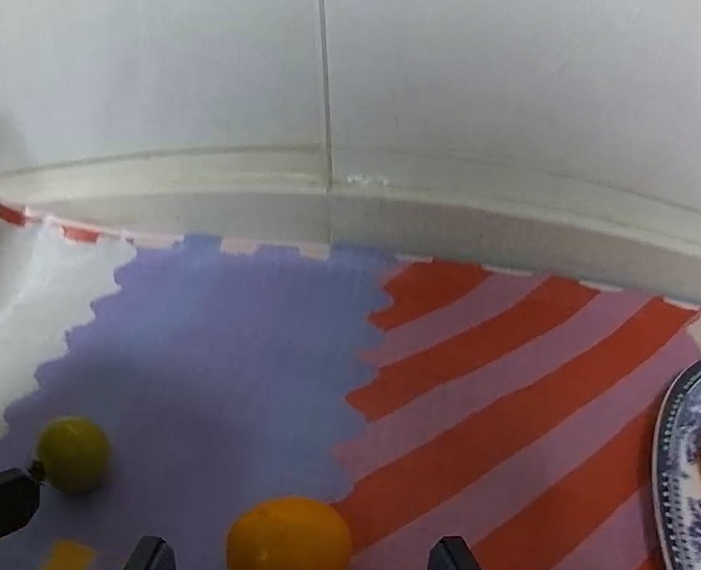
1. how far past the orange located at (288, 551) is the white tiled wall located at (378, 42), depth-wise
Just about 11.3 cm.
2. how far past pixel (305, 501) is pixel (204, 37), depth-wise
Just about 10.9 cm.
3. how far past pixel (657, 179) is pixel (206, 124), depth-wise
Just about 3.7 cm.
